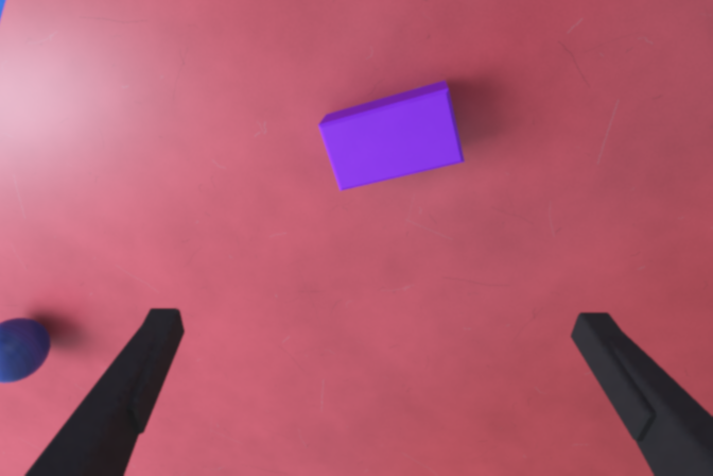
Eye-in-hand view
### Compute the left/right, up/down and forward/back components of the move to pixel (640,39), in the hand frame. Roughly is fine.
right by 4 in, then up by 2 in, then forward by 4 in

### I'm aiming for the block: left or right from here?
right

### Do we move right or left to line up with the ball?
left

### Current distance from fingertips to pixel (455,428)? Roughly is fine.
9 in

